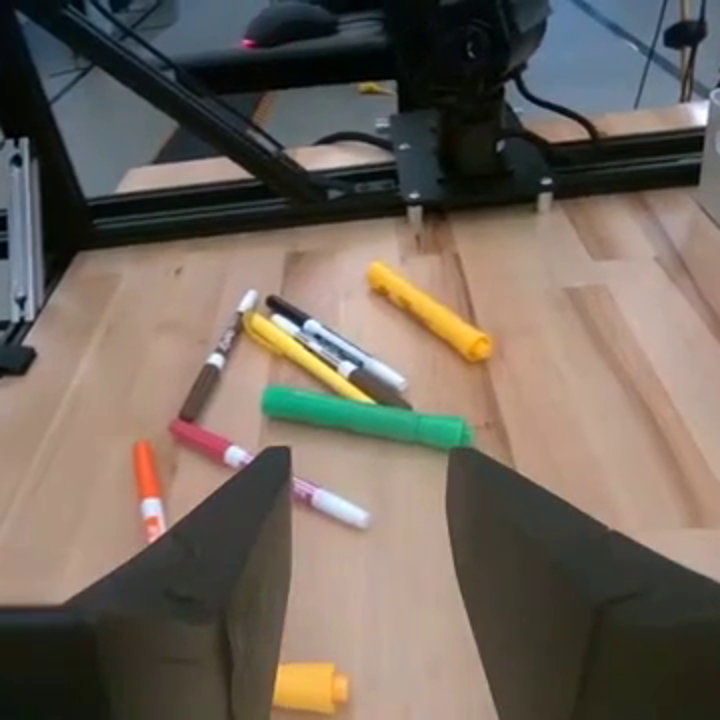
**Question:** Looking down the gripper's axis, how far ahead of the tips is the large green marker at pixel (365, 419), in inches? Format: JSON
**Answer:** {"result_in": 9.1}

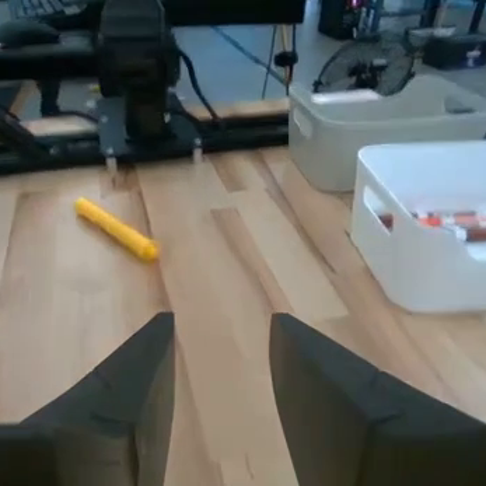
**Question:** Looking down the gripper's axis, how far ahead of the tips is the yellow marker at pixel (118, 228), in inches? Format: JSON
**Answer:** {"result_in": 12.2}

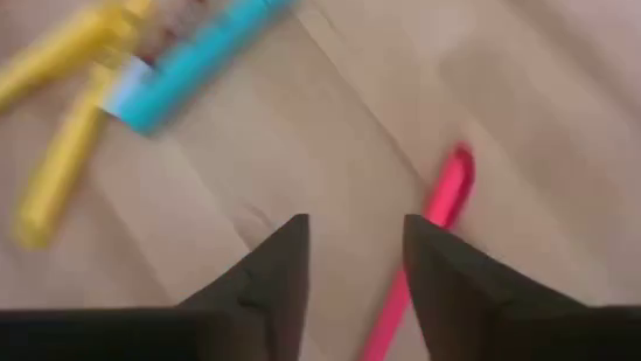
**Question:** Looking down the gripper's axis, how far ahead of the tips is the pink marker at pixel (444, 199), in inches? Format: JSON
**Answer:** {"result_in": 3.0}

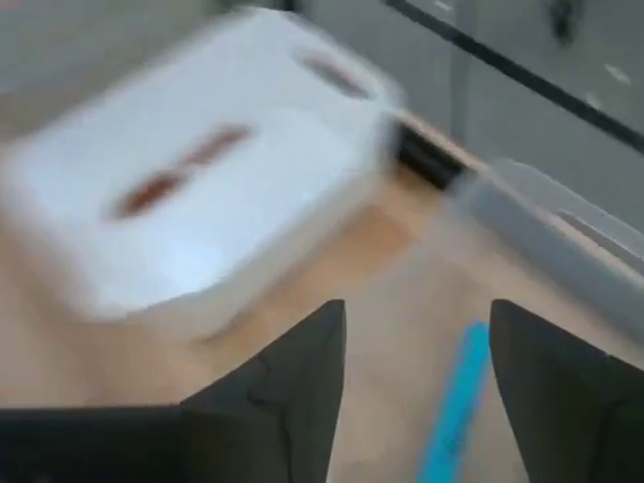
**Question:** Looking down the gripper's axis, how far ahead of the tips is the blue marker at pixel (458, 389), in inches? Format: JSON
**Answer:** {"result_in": 4.0}

